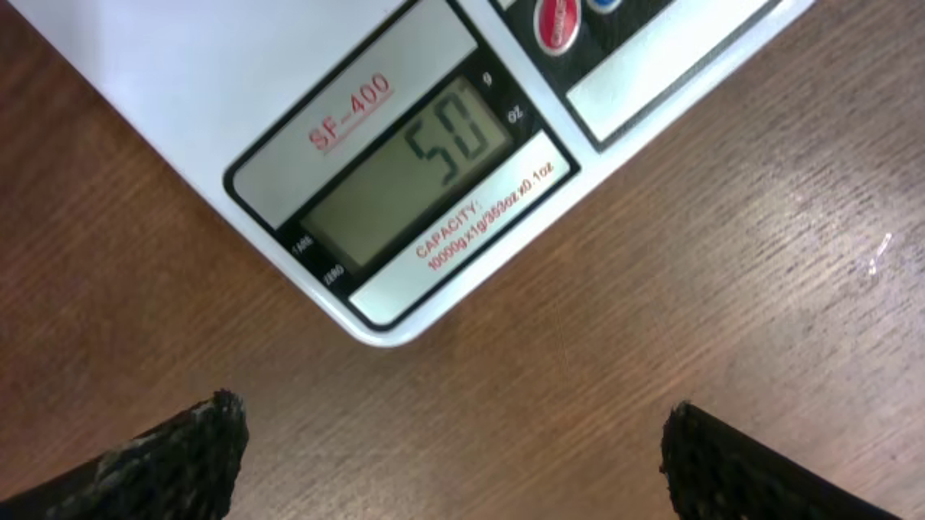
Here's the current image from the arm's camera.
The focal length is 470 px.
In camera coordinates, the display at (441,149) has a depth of 112 millimeters.
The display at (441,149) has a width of 18 millimeters.
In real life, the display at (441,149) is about 51 millimeters long.
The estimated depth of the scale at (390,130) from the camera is 109 millimeters.
